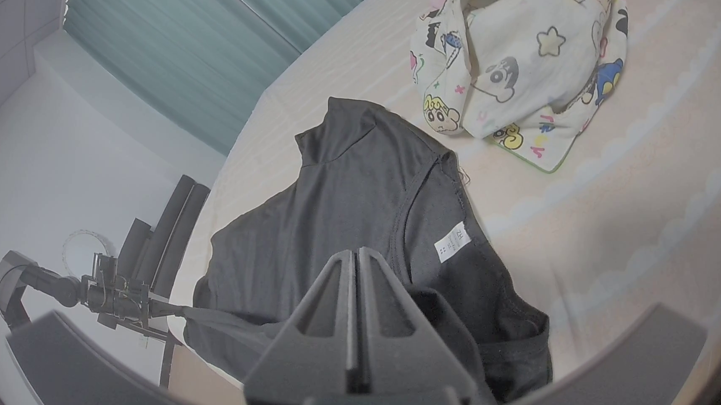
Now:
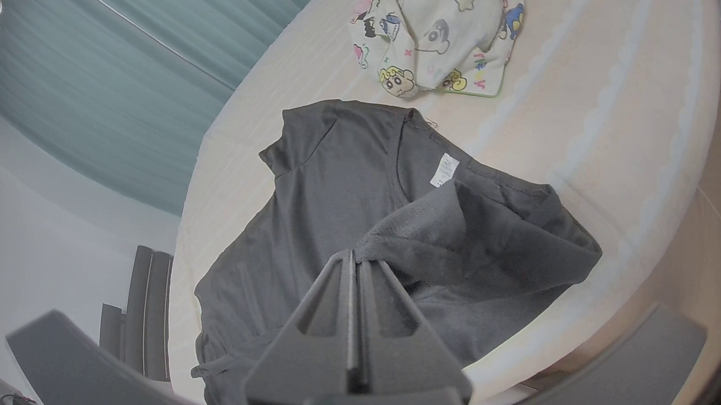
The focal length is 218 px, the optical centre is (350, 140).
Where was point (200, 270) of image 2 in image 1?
[222, 220]
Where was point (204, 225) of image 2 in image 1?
[238, 179]
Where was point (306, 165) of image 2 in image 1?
[332, 165]
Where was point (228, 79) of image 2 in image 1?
[298, 42]
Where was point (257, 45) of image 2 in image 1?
[332, 13]
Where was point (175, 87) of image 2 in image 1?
[246, 40]
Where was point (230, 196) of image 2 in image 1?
[265, 163]
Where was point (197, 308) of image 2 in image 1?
[208, 253]
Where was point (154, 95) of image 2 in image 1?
[225, 43]
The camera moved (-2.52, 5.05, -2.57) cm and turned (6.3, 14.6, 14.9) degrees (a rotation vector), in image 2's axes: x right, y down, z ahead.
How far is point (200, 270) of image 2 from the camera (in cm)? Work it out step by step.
Match in image 1: (222, 220)
Lens distortion: too large to triangulate
Estimated depth ≈ 45.1 cm
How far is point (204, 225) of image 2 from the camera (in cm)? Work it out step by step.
Match in image 1: (238, 179)
Lens distortion: too large to triangulate
Estimated depth ≈ 55.4 cm
